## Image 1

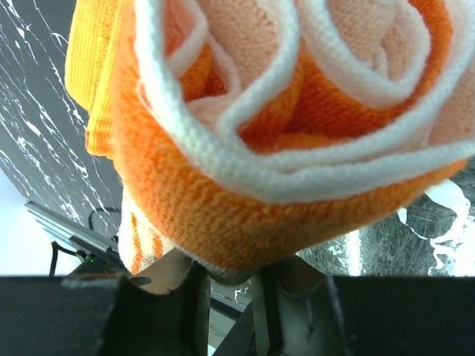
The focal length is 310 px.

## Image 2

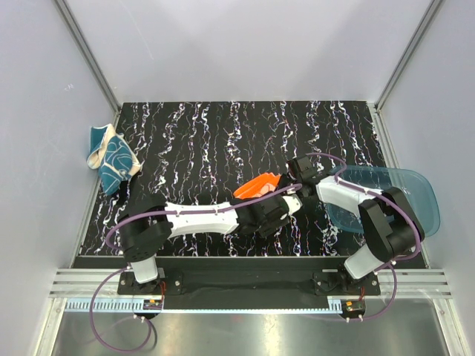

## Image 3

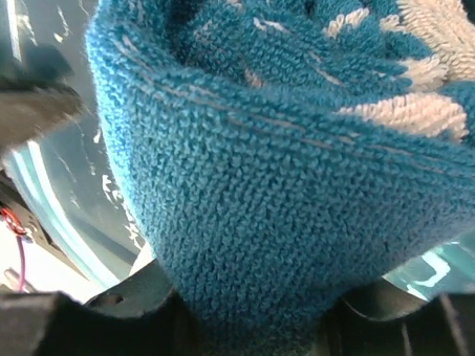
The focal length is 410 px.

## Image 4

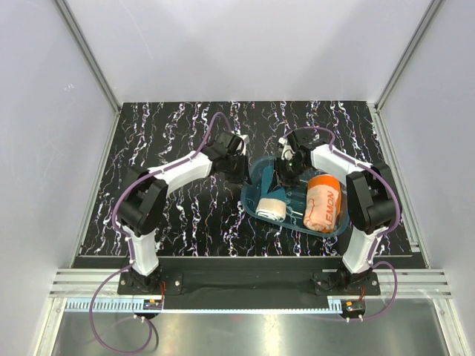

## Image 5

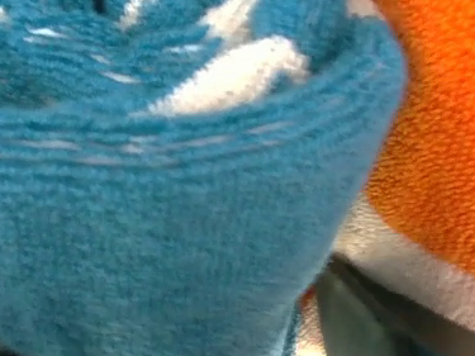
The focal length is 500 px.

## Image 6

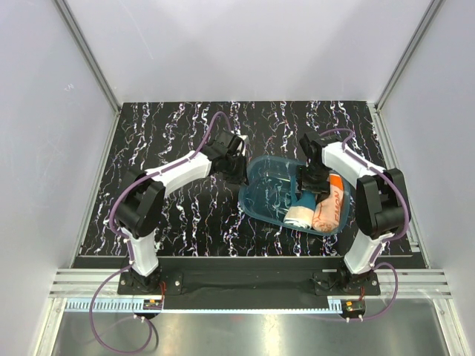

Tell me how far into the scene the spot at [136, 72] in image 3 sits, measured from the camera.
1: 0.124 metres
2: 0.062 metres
2
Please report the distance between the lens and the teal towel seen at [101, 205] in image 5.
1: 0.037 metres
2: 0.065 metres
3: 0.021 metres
2
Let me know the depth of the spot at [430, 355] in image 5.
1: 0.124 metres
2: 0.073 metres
2
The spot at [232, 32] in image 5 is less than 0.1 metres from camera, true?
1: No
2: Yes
2
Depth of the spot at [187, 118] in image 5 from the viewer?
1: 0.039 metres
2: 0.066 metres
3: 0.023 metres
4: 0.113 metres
2
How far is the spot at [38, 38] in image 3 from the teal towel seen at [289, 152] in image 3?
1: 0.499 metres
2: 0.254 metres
2
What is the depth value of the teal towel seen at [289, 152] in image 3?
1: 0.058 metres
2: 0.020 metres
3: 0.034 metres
1
